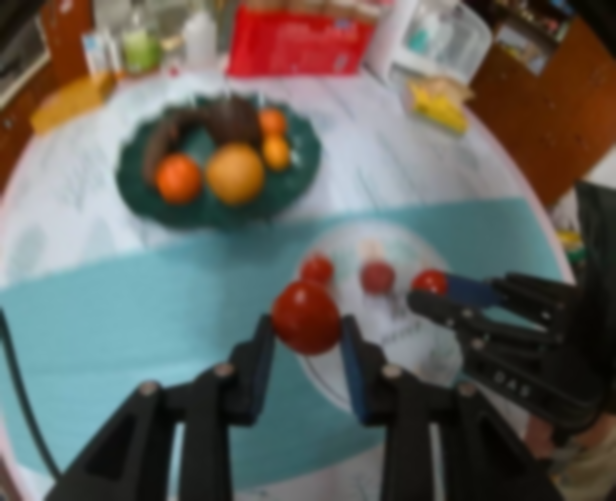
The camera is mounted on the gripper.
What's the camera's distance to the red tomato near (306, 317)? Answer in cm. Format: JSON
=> {"answer_cm": 10.5}
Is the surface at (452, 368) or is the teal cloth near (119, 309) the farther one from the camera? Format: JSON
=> {"answer": "surface at (452, 368)"}
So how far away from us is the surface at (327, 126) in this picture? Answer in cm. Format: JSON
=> {"answer_cm": 34.5}
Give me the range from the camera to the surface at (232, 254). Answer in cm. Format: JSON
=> {"answer_cm": 22.5}
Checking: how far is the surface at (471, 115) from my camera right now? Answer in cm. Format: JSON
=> {"answer_cm": 55.9}
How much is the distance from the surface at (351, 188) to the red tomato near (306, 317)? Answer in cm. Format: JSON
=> {"answer_cm": 22.0}
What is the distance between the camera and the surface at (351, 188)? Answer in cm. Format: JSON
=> {"answer_cm": 29.3}
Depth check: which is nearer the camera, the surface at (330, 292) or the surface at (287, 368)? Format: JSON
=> {"answer": "surface at (287, 368)"}
